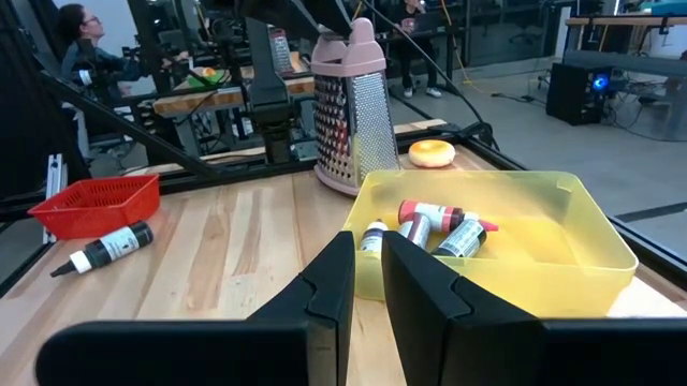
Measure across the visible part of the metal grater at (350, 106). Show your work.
Physical size ≈ 11.2 cm
Edges: (315, 109), (387, 104)
Size in pixels = √((387 - 315)² + (109 - 104)²) = 72 px
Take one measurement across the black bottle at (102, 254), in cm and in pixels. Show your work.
Physical size ≈ 3.4 cm
Edges: (96, 241), (107, 264)
Size in pixels = √((107 - 96)² + (264 - 241)²) = 25 px
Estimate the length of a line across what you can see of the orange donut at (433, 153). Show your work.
Physical size ≈ 8.3 cm
Edges: (408, 153), (455, 153)
Size in pixels = 455 - 408 = 47 px
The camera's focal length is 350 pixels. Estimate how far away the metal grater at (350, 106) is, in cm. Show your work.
Distance from the camera = focal length × physical size / size in pixels = 350 × 11.2 / 72 = 54.4 cm
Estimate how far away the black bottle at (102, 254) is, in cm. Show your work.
Distance from the camera = focal length × physical size / size in pixels = 350 × 3.4 / 25 = 47.6 cm
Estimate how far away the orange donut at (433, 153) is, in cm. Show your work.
Distance from the camera = focal length × physical size / size in pixels = 350 × 8.3 / 47 = 61.8 cm
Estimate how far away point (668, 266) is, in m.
0.35
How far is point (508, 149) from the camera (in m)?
2.72
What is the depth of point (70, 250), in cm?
51.4
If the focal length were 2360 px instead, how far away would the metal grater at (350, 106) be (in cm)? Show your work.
Distance from the camera = focal length × physical size / size in pixels = 2360 × 11.2 / 72 = 367.1 cm
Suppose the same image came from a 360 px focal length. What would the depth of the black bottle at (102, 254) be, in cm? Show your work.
Distance from the camera = focal length × physical size / size in pixels = 360 × 3.4 / 25 = 49.0 cm
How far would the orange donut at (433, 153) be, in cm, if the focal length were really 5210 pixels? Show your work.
Distance from the camera = focal length × physical size / size in pixels = 5210 × 8.3 / 47 = 920.1 cm
